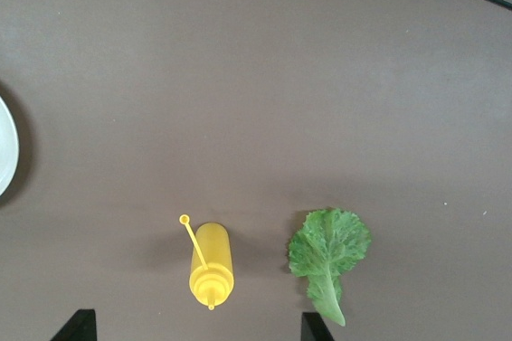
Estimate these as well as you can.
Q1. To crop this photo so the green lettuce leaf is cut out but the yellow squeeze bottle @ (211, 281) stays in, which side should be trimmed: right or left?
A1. right

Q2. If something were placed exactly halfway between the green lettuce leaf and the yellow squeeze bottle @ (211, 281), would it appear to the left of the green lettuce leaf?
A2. yes

